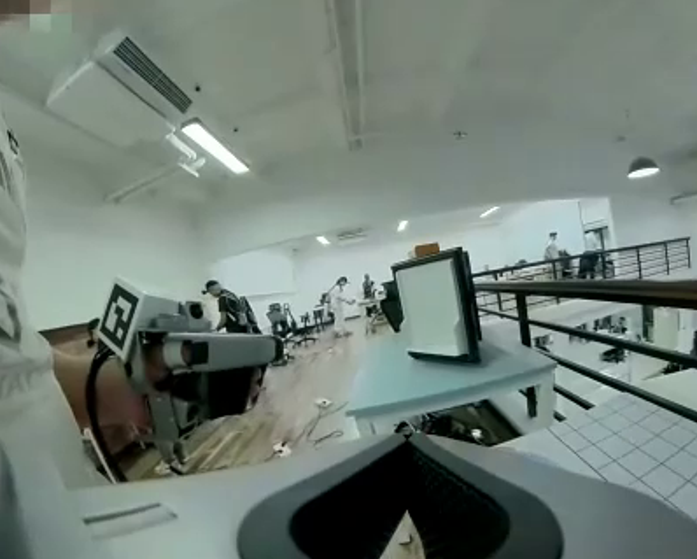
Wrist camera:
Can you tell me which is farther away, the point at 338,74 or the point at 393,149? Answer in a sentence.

That's the point at 393,149.

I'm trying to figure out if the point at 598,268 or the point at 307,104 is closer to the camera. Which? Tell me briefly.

Looks like the point at 307,104.

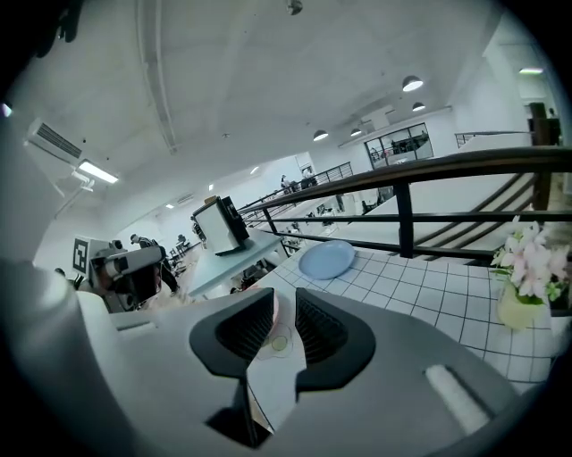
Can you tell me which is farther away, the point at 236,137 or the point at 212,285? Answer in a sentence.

That's the point at 236,137.

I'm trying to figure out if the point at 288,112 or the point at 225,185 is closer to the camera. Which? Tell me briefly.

Looks like the point at 288,112.

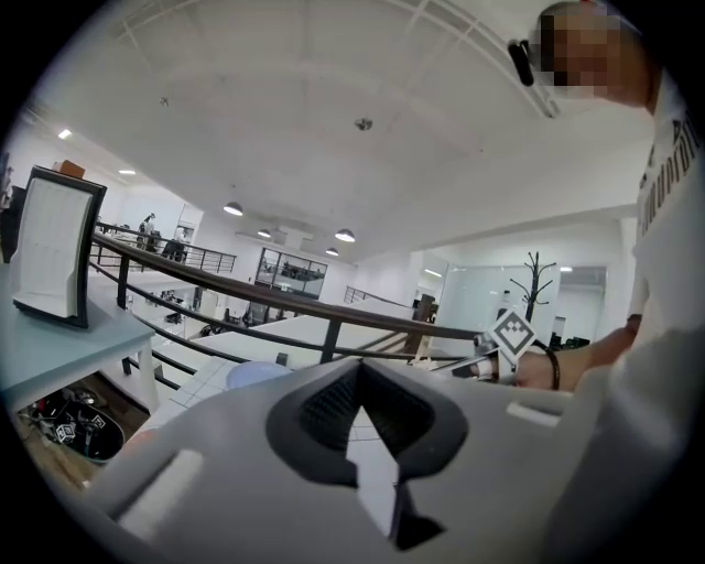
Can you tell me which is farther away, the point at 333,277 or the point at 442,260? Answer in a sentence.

That's the point at 333,277.

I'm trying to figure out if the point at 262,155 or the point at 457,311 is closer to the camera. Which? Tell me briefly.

Looks like the point at 262,155.

